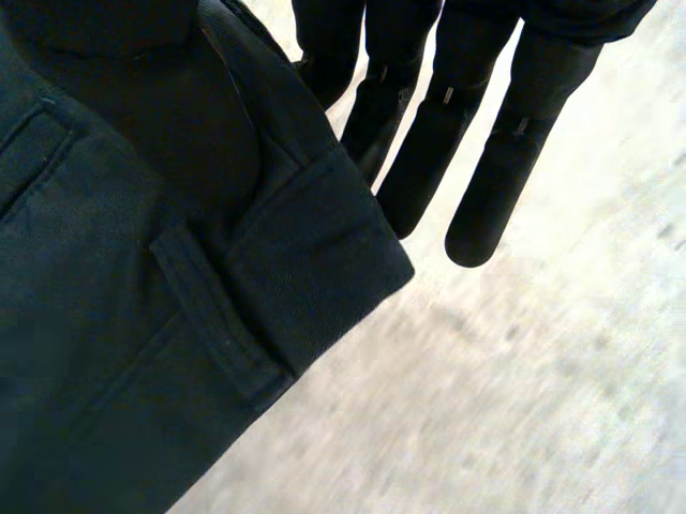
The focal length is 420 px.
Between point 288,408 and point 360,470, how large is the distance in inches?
3.89

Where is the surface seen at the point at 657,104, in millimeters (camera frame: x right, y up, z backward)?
(414, 194, -544)

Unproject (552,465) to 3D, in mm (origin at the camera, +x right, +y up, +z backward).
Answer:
(226, -224, -443)

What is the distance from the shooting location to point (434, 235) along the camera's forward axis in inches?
20.43

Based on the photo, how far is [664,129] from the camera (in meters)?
0.535

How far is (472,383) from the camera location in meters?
0.469

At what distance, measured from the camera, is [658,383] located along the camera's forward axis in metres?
0.465

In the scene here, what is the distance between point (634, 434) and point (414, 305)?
0.270 metres

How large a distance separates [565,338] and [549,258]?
0.095m

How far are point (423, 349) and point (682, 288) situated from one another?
0.311m

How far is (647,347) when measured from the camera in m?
0.475

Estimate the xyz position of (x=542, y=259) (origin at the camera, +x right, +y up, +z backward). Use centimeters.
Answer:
(24.5, -0.7, -50.7)

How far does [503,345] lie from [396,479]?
0.188 metres

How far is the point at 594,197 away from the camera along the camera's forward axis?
523mm

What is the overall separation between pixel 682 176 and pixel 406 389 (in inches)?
16.99

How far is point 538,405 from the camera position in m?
0.462

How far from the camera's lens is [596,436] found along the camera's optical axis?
17.74 inches

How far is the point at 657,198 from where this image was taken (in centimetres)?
51.5
